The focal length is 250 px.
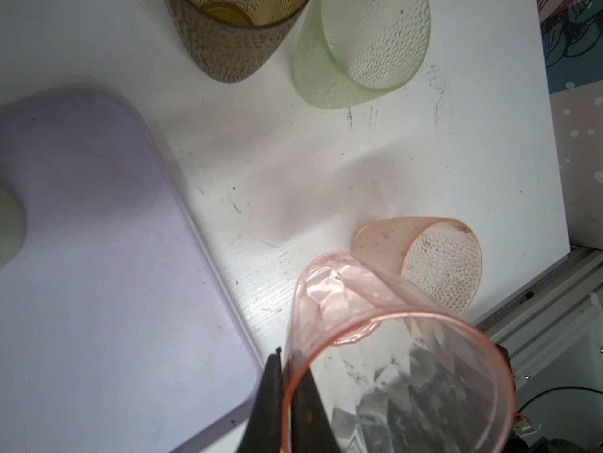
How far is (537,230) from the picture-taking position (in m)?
0.336

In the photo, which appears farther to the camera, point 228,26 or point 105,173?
point 105,173

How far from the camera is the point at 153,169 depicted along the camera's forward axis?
0.582ft

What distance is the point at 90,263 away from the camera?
0.561 ft

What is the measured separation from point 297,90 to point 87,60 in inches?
5.83

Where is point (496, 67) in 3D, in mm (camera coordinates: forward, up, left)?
(279, 157, -203)

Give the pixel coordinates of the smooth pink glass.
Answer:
[375,353]

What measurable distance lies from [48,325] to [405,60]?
0.294 meters

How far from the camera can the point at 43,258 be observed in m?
0.161

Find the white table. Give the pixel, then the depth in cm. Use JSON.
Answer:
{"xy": [277, 157], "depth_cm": 21.0}

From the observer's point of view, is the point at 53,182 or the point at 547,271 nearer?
the point at 53,182

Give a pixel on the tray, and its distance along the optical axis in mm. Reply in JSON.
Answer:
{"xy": [81, 255], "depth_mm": 168}

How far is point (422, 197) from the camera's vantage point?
0.267 m

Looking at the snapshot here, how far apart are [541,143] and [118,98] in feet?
1.420

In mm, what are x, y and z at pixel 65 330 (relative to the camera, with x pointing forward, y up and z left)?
(171, -69, 168)

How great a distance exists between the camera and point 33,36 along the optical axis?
146 millimetres

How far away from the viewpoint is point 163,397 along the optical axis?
201mm

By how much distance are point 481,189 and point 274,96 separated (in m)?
0.245

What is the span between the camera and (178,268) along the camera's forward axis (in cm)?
19.2
